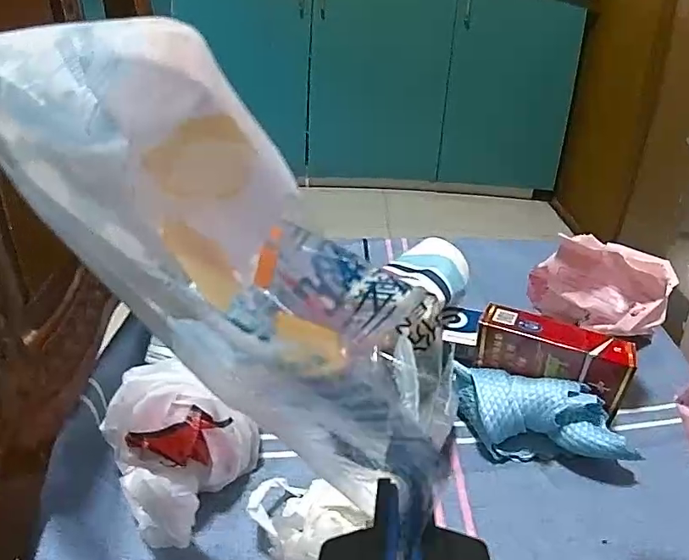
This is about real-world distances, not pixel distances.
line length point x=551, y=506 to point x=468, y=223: 137 cm
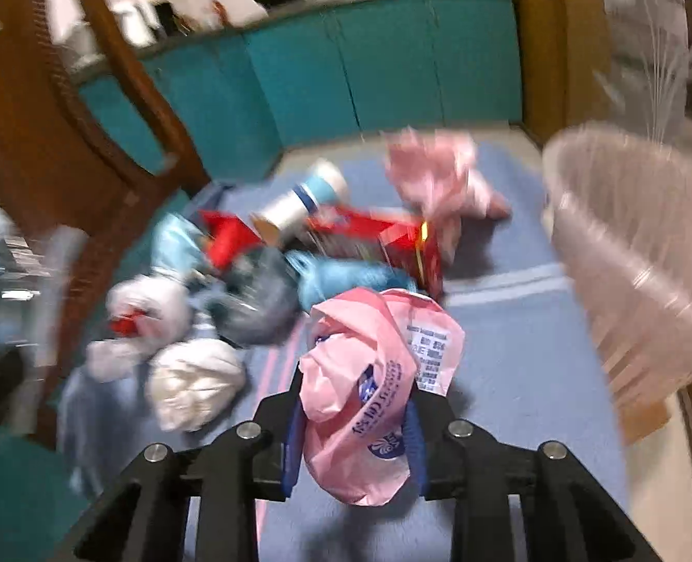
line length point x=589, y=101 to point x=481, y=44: 66 cm
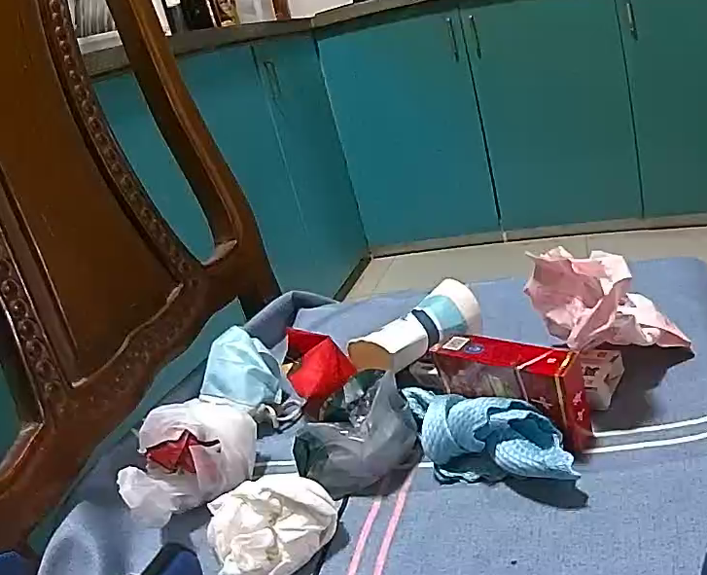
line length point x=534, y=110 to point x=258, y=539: 153 cm
